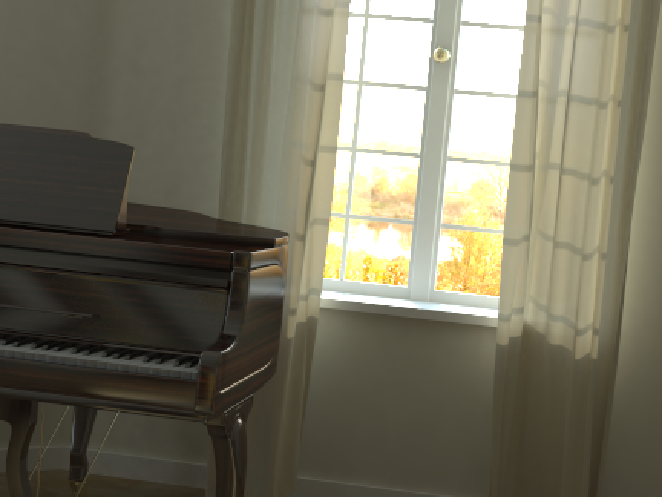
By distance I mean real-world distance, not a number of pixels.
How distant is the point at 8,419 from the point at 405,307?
6.35 feet

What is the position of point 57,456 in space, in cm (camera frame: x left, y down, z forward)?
(116, 89, 585)

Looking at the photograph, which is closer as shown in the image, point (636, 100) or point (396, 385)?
point (636, 100)

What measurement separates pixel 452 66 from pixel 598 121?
84 centimetres

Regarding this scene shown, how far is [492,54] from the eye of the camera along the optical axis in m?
5.78

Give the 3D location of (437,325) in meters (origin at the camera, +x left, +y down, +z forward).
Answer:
(-0.44, 0.32, 5.56)

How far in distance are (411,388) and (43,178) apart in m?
2.19

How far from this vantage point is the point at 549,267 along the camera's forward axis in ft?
17.5

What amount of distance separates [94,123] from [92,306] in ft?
7.10

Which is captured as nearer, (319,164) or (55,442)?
(319,164)

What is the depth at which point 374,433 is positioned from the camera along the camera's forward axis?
5625 millimetres

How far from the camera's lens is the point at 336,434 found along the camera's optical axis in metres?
5.65

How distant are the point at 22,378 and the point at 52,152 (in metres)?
0.70

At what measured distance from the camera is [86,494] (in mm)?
5382

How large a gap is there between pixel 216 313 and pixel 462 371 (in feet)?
6.73

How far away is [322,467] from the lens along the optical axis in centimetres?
567

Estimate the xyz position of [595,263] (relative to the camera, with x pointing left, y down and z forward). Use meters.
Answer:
(-1.03, 0.06, 5.25)

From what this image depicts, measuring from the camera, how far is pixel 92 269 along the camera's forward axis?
374 cm

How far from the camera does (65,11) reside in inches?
223

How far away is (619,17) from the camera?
5221 mm

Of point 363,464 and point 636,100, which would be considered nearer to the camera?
point 636,100
